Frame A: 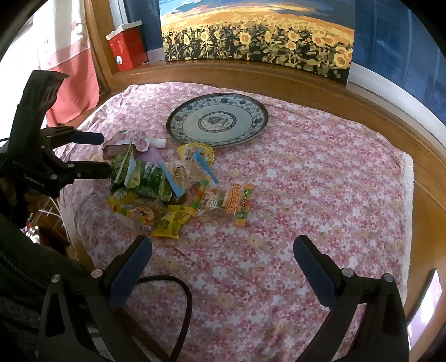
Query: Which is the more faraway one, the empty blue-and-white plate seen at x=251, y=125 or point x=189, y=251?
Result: the empty blue-and-white plate seen at x=251, y=125
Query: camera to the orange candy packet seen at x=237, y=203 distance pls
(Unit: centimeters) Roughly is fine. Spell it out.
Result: eighteen centimetres
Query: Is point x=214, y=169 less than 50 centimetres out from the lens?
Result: yes
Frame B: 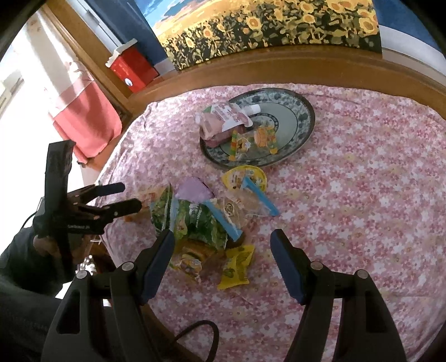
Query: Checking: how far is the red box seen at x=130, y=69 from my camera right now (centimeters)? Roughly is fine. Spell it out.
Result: forty-seven centimetres
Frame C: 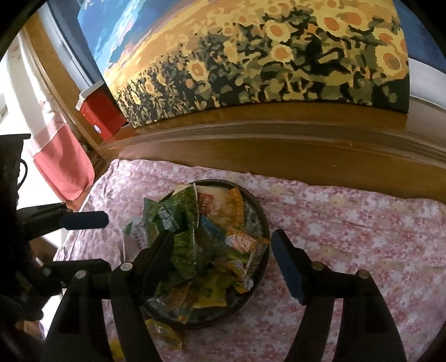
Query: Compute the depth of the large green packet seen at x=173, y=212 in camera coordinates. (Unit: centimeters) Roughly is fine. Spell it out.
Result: sixteen centimetres
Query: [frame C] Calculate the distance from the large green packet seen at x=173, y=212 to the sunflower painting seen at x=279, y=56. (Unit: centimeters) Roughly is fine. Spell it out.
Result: eighteen centimetres
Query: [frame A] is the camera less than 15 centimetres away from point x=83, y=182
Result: no
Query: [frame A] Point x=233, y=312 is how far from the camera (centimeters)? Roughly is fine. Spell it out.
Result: twelve centimetres
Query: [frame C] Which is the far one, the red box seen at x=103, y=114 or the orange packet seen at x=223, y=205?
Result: the red box
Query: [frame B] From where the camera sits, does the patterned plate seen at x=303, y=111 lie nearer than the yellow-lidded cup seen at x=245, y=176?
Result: no
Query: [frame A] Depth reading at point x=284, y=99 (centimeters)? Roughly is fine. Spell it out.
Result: twenty-eight centimetres
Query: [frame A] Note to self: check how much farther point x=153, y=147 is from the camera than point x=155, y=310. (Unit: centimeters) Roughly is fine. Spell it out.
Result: fifteen centimetres
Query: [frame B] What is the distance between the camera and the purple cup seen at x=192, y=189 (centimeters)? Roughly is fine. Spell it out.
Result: twenty-two centimetres
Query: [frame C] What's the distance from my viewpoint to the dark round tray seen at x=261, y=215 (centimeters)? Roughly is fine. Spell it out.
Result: sixteen centimetres
